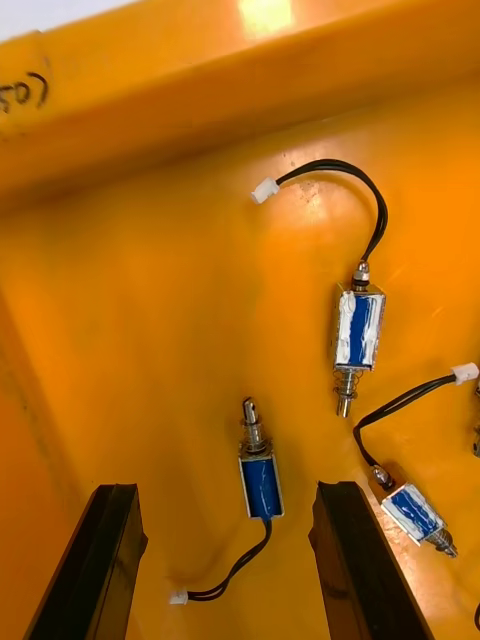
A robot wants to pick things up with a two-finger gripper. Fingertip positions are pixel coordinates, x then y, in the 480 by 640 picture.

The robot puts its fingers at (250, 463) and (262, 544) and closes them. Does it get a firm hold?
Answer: No

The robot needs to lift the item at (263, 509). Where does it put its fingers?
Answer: [[215, 504], [300, 519]]

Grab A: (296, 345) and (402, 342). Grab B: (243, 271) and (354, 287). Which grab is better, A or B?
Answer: A

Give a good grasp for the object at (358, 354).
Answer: [[310, 342], [390, 333]]

